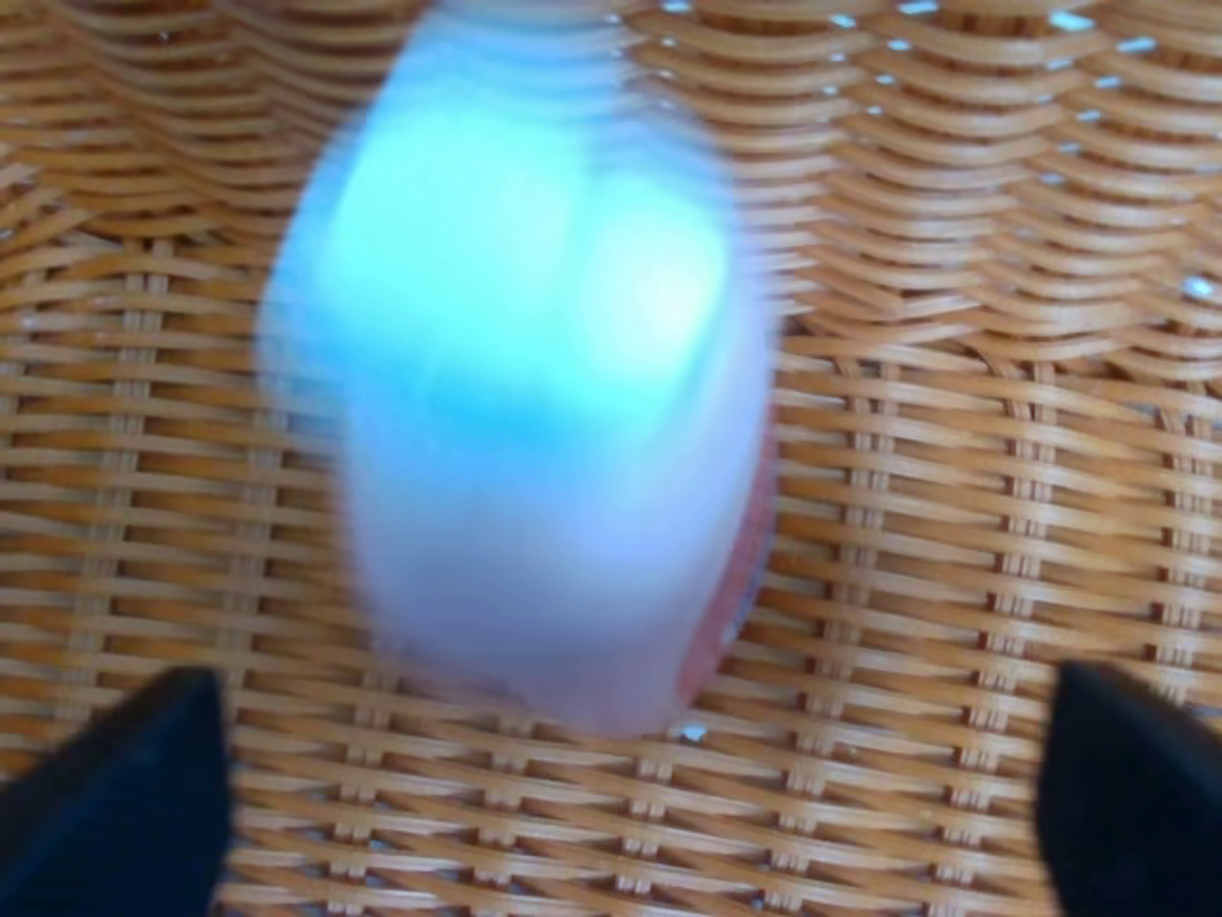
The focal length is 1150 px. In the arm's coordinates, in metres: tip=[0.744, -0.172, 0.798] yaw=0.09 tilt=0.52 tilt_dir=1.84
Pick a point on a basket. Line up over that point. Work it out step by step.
Basket: at (982, 180)
Where the gripper would land: (672, 713)
Error right in the picture ≈ 0.040 m
Error up in the picture ≈ 0.067 m
Picture right, in the arm's axes = (cos(yaw), sin(yaw)) = (cos(0.09), sin(0.09)) = (0.996, 0.090)
Picture up, in the arm's axes = (-sin(yaw), cos(yaw)) = (-0.090, 0.996)
Move = error right * picture right + error up * picture up = 0.040 * (0.996, 0.090) + 0.067 * (-0.090, 0.996) = (0.034, 0.070) m
Goal = tip + move = (0.744, -0.172) + (0.034, 0.070) = (0.778, -0.102) m
Length of the move = sqrt(0.034^2 + 0.070^2) = 0.078 m
Lined up before the move (within 0.02 m)? 0.078 >= 0.02, so no
